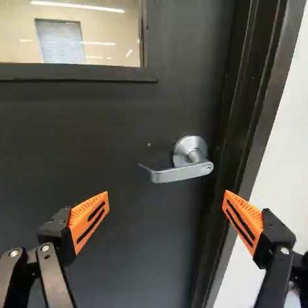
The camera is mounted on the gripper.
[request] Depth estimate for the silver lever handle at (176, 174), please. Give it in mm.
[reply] The distance between the lens and the silver lever handle at (176, 174) is 265mm.
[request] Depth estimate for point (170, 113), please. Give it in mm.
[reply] The distance between the lens and point (170, 113) is 292mm.
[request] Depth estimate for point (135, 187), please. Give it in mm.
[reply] The distance between the lens and point (135, 187) is 331mm.
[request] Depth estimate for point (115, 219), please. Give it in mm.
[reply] The distance between the lens and point (115, 219) is 347mm.
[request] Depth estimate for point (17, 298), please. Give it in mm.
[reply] The distance between the lens and point (17, 298) is 86mm.
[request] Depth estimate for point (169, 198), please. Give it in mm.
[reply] The distance between the lens and point (169, 198) is 371mm.
